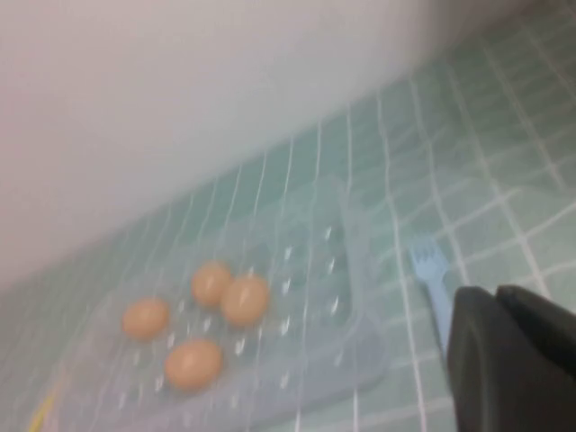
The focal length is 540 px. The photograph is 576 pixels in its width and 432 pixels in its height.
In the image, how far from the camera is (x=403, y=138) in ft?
1.98

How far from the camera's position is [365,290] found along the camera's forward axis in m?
0.37

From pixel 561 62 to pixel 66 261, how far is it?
2.850ft

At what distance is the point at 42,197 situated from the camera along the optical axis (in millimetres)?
916

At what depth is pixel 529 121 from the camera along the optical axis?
1.604 ft

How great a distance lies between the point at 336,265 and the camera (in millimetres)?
493

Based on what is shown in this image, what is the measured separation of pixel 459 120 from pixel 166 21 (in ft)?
1.29

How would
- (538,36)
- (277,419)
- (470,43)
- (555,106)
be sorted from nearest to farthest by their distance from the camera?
1. (277,419)
2. (555,106)
3. (538,36)
4. (470,43)

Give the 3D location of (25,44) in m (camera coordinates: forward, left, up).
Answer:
(0.740, 0.344, 0.240)

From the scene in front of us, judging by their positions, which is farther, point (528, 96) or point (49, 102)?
point (49, 102)

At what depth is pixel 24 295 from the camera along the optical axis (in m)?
1.04

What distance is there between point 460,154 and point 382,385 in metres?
0.25

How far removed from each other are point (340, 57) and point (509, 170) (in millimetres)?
336

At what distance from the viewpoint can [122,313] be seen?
64.2 centimetres

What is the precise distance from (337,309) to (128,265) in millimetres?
470

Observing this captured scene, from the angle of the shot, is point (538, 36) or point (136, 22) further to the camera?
point (136, 22)

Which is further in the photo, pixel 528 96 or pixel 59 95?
pixel 59 95

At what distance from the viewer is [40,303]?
94.5cm

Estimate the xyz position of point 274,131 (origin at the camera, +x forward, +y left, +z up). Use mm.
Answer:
(801, 9, 133)

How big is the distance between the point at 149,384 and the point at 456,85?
0.46 metres

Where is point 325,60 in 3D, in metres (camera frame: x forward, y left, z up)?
(0.724, -0.059, 0.215)

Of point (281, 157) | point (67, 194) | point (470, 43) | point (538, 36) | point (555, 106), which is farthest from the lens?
point (67, 194)

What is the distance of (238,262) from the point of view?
592mm
